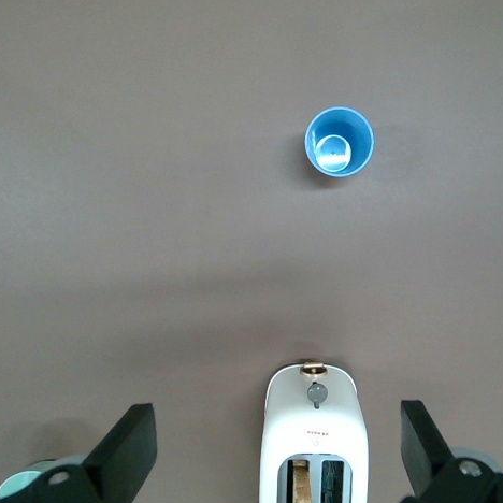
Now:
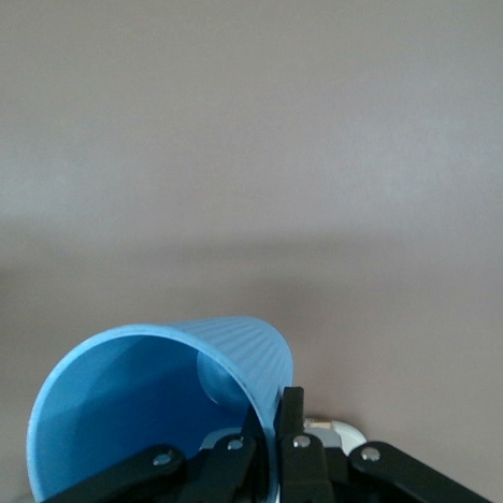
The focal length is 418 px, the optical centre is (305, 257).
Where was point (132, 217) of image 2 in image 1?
[138, 192]
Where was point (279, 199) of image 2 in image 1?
[270, 171]
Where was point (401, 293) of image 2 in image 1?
[377, 248]
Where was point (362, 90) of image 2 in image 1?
[337, 77]
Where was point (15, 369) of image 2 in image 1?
[25, 340]
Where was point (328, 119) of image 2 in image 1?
[309, 102]
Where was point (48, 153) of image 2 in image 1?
[57, 136]
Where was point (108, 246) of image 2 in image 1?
[115, 219]
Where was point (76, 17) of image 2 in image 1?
[83, 15]
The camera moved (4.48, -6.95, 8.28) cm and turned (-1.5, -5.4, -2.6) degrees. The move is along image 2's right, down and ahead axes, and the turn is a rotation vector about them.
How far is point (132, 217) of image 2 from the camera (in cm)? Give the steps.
In image 1: (138, 192)
Lens distortion: small
Without the rotation = (138, 192) rotated by (1.5, 5.4, 2.6) degrees = (185, 177)
Parallax in x = 185 - 132 = 53 px
Pixels from centre = 185 - 305 = -120 px
Depth = (focal length * move right - pixels from centre * move ahead) / parallax = (418 * 4.48 - (-120) * 8.28) / 53 = (1872.64 - (-993.6)) / 53 = 2866.24 / 53 = 54.1 cm
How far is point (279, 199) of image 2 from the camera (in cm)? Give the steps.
In image 1: (270, 171)
Lens distortion: small
Without the rotation = (270, 171) rotated by (1.5, 5.4, 2.6) degrees = (314, 159)
Parallax in y = 159 - 199 = -40 px
Pixels from centre = 159 - 257 = -98 px
Depth = (focal length * move down - pixels from centre * move ahead) / parallax = (418 * (-6.95) - (-98) * 8.28) / (-40) = (-2905.1 - (-811.44)) / (-40) = -2093.66 / (-40) = 52.3 cm
